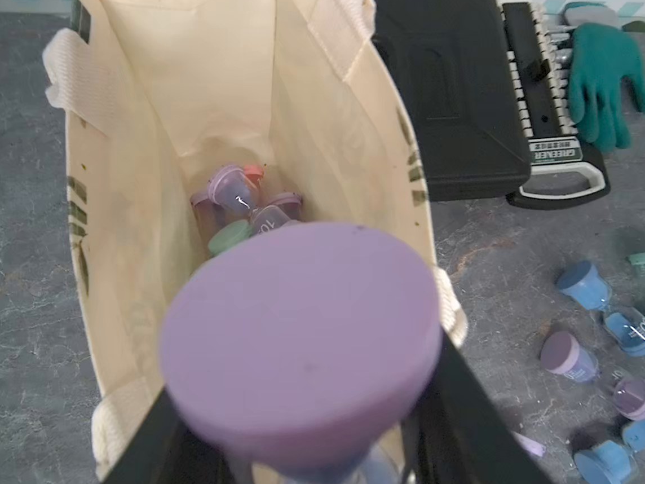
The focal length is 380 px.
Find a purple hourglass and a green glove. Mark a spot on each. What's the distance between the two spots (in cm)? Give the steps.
Purple hourglass: pixel (300, 337), depth ≈ 6.9 cm
Green glove: pixel (604, 79), depth ≈ 47.7 cm
Gap in the image plane ≈ 43.3 cm
Depth gap = 47.7 − 6.9 = 40.8 cm
Straight-line distance = √(gap in the image plane² + depth gap²) = √(43.3² + 40.8²) = 59.5 cm
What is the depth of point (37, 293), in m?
0.404
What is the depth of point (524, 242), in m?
0.448
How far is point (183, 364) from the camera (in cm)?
6.9
